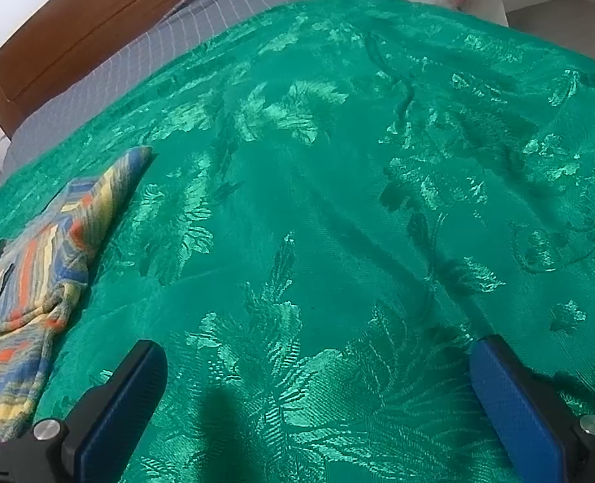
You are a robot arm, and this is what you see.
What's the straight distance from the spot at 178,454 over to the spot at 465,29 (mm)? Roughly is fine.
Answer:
332 mm
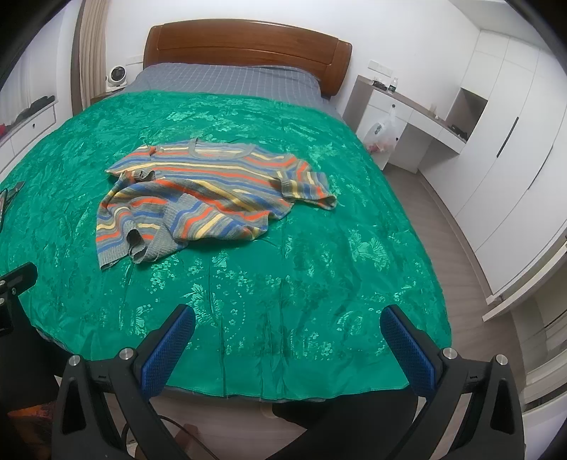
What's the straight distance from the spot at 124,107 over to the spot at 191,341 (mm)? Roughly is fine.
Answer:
1115 mm
